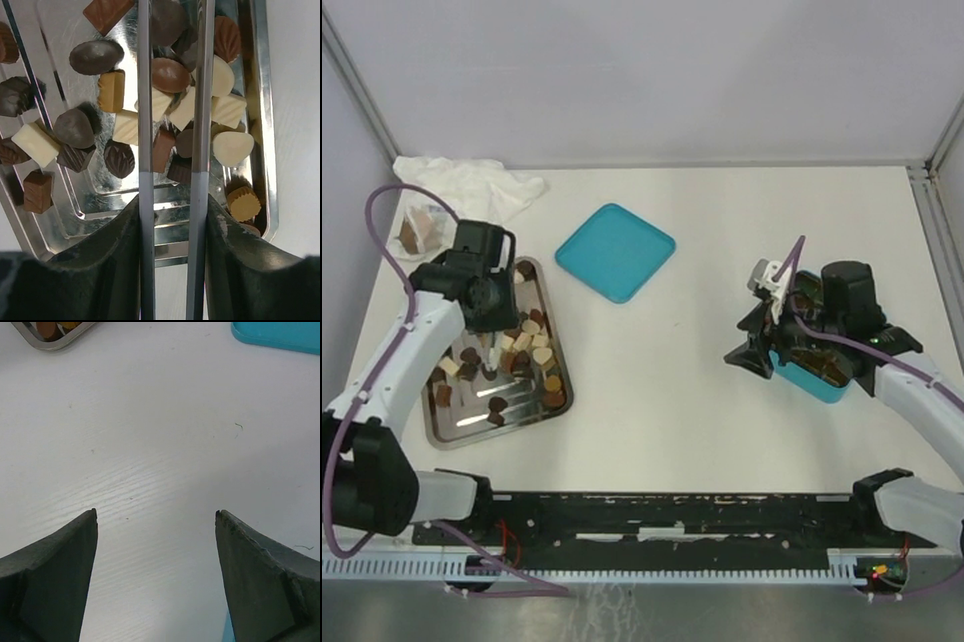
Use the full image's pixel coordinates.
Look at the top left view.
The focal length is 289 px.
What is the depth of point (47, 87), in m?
0.24
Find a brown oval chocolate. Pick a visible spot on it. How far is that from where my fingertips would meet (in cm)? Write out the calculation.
Where the fingertips would meet: pixel (173, 197), depth ≈ 14.9 cm
Brown oval chocolate: pixel (169, 74), depth ≈ 21.8 cm
Forward = object depth - fingertip depth = 21.8 - 14.9 = 6.9 cm
Right of the fingertips ≈ -0.4 cm
Down from the fingertips ≈ -8.4 cm
Straight-line distance = sqrt(forward^2 + right^2 + down^2) = sqrt(6.9^2 + (-0.4)^2 + (-8.4)^2) = 10.9 cm
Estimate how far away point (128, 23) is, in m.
0.22
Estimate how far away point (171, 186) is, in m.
0.27
